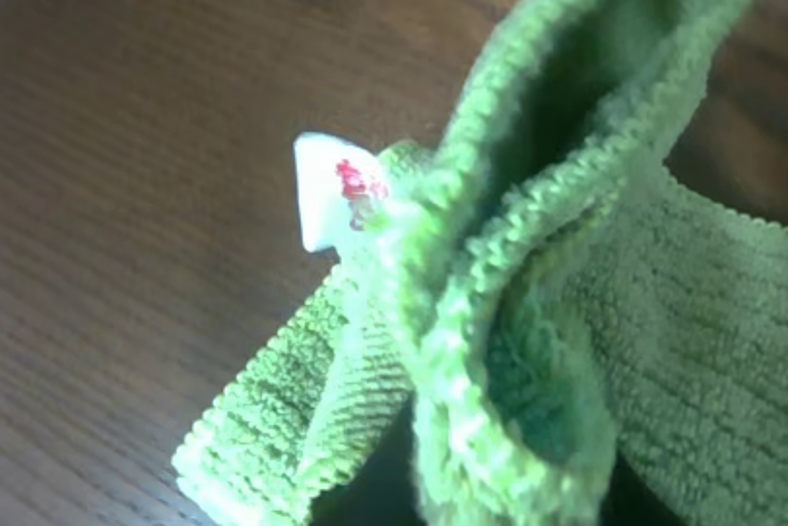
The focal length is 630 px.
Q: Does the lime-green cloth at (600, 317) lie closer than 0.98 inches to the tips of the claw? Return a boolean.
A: False
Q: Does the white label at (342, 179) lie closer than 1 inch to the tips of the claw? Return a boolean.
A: False
